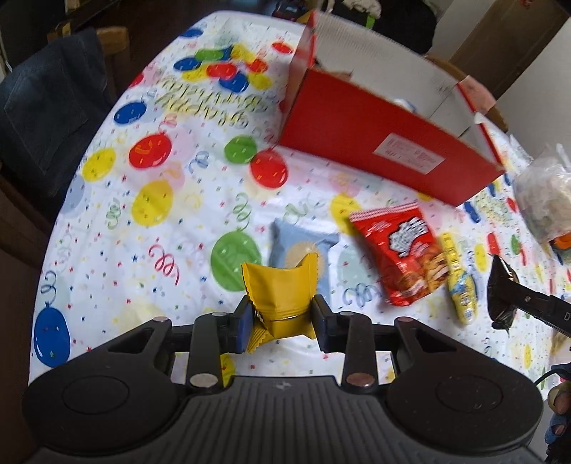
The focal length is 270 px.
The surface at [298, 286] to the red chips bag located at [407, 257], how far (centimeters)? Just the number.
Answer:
14.7
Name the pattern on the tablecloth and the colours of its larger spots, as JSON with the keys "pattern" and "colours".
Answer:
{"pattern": "spots", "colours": ["red", "yellow", "green", "blue"]}
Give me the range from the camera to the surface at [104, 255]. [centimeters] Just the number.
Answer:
19.5
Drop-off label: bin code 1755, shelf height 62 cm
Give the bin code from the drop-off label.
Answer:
The bin code is 1755.
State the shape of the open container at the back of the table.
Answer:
A long rectangular box
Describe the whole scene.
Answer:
A black gripper reaches over a table covered with a brightly patterned cloth, with a shiny golden-orange packet at its jaws. Other small packets in blue, red and yellow lie nearby, and an open red box stands toward the back. Part of another black robotic device is visible at the right edge.
